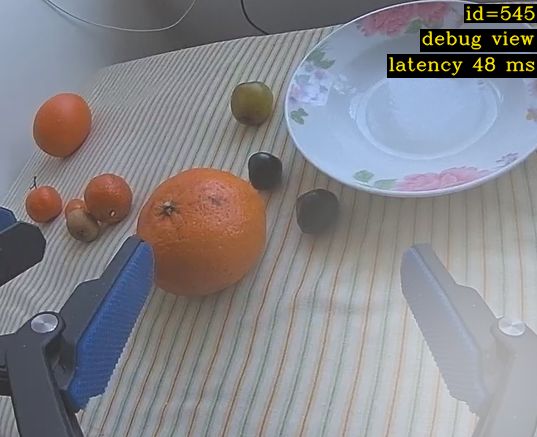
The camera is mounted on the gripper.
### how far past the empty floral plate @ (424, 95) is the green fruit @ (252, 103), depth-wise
approximately 4.2 cm

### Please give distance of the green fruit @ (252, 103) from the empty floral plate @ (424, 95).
approximately 12.4 cm

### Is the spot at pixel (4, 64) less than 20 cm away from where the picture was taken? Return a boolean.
false

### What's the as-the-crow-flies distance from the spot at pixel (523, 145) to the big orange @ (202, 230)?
approximately 16.2 cm

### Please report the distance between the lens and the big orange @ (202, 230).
approximately 18.2 cm

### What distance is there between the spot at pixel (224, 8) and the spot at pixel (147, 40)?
approximately 14.5 cm

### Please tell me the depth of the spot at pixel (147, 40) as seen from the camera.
approximately 58.6 cm

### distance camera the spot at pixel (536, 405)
approximately 5.0 cm

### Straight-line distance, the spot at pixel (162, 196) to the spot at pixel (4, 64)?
approximately 37.6 cm

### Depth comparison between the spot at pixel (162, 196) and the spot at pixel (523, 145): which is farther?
the spot at pixel (162, 196)

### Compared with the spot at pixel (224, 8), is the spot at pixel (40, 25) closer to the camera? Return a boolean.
true

